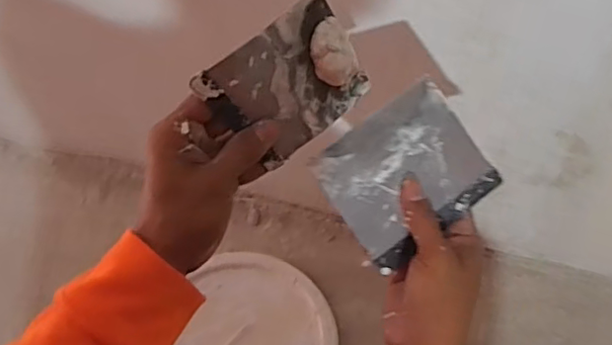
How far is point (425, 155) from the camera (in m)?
0.445
